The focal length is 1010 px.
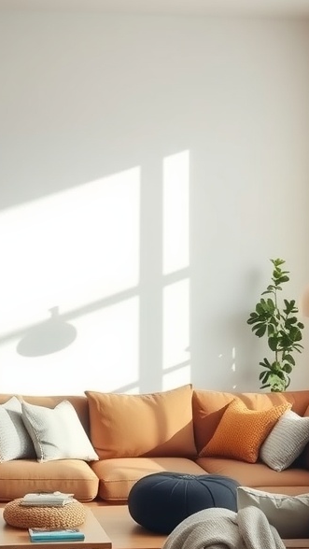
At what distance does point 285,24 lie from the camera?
6852 mm

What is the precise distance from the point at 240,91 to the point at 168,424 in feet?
7.52

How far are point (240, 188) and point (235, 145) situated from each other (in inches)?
11.3

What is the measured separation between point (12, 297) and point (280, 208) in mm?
1905

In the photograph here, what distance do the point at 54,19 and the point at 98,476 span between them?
2.93 m

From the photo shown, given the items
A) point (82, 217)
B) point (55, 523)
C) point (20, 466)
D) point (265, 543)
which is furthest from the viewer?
point (82, 217)

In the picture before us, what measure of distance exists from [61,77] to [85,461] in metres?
2.47

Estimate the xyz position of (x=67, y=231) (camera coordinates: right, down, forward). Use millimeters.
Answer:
(-565, -281, 6547)

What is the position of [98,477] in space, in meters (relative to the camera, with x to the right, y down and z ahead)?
(-0.32, 1.16, 5.69)

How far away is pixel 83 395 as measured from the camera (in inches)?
254

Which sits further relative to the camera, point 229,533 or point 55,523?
point 55,523

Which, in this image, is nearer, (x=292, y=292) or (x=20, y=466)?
(x=20, y=466)

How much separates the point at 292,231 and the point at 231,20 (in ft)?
4.79

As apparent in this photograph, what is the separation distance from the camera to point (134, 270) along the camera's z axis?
6641 millimetres

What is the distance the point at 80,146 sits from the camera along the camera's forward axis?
6572 millimetres

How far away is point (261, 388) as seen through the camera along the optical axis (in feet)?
22.0

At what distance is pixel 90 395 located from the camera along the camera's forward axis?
243 inches

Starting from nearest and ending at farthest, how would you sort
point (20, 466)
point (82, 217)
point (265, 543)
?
point (265, 543)
point (20, 466)
point (82, 217)

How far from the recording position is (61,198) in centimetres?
654

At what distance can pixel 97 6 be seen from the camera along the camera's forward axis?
644 cm

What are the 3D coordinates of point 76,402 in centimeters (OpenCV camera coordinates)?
(-49, 80, 627)

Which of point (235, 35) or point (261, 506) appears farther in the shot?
point (235, 35)

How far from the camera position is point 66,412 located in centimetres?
595
